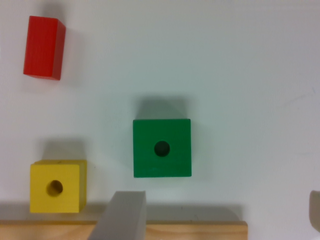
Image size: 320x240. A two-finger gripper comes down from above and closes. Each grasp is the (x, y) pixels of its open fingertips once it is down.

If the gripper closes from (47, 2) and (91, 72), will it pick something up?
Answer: No

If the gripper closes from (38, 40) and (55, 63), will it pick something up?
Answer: No

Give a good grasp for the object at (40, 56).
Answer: [[23, 47], [72, 54]]

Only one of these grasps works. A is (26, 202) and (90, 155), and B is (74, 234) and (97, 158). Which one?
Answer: A

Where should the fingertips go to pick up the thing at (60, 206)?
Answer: [[27, 183], [95, 183]]

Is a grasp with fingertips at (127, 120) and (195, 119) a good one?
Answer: Yes

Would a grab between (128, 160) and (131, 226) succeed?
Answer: No

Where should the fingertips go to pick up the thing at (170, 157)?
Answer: [[124, 147], [199, 146]]

